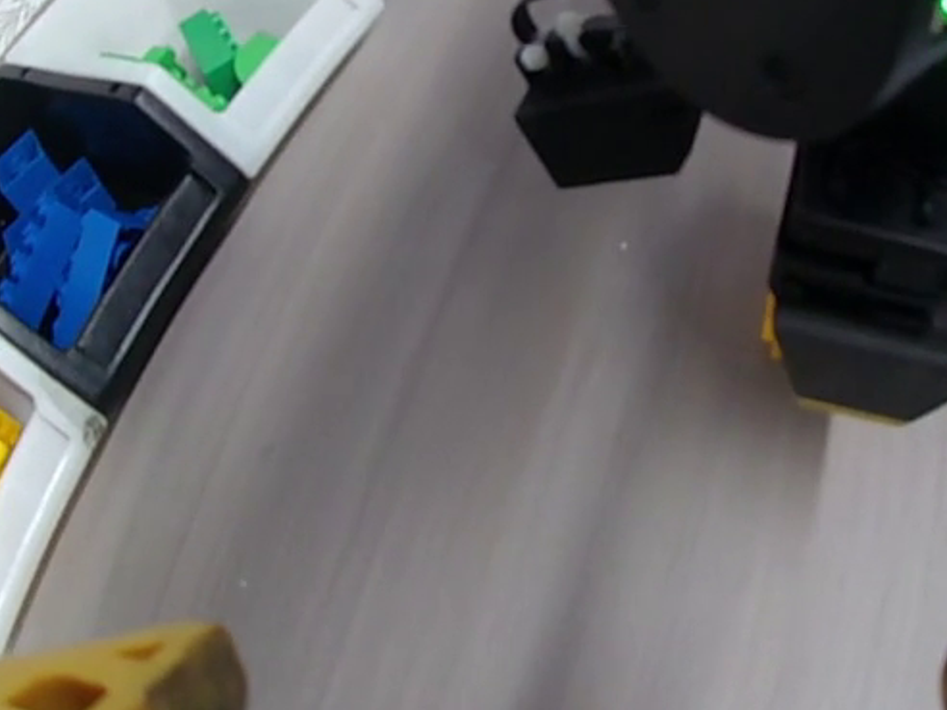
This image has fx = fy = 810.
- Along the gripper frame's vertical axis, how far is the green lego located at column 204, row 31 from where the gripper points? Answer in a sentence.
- Moving 0.033 meters up aligns it.
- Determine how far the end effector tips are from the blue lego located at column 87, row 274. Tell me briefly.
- approx 0.290 meters
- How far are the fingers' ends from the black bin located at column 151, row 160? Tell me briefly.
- Estimated at 0.335 meters.
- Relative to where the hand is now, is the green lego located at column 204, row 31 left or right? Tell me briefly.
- Left!
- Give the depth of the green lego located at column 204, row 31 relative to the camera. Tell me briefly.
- Close to 0.385 meters.
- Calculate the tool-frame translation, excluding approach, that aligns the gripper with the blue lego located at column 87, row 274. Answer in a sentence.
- Move the gripper 0.202 meters left and 0.042 meters down.
